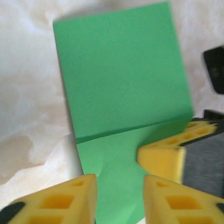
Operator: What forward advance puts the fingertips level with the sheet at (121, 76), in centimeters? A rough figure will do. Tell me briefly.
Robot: Looking down the gripper's axis, the fingertips are behind the sheet at (121, 76) by 8 centimeters.
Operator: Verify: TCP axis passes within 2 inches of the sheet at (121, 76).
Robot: Yes
